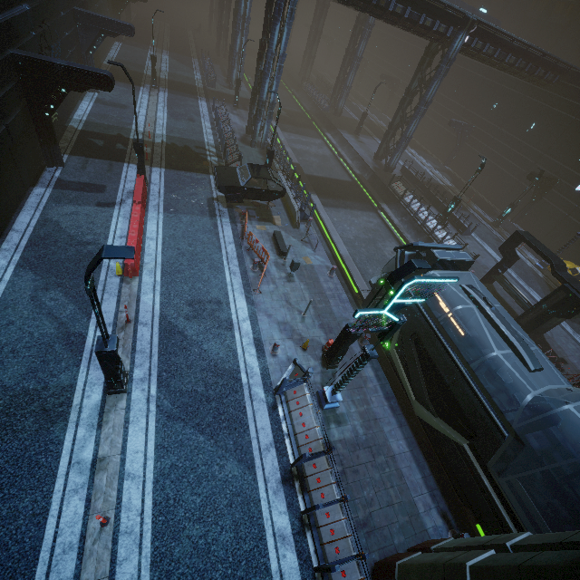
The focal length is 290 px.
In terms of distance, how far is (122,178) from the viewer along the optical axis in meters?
16.5

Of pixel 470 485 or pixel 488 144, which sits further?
pixel 488 144

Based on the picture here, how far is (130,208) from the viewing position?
15.0 metres

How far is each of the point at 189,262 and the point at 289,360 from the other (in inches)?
258

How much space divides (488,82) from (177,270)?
133ft

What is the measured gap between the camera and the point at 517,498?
8766mm

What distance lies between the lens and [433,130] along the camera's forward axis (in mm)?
39844

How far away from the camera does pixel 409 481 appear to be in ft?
31.8

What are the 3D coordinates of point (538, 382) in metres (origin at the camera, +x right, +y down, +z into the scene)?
(8.22, 3.07, 9.59)

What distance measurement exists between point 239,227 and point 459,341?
12.1 m

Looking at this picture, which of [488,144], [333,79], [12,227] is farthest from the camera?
[333,79]

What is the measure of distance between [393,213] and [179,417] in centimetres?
2304

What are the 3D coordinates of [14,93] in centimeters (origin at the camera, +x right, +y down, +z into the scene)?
(-1166, -831, 1229)

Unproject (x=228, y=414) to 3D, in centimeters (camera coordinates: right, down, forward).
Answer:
(-201, 410, 954)

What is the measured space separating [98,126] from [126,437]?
20.8 meters

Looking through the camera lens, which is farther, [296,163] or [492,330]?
[296,163]

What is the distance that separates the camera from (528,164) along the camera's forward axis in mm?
28984

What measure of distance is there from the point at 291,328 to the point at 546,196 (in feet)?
100

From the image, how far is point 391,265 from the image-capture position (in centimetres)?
2025

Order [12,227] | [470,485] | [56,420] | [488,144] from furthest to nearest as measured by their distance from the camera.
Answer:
1. [488,144]
2. [12,227]
3. [470,485]
4. [56,420]

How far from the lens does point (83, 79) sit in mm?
13125

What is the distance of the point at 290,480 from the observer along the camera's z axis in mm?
8750

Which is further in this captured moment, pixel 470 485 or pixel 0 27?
pixel 0 27
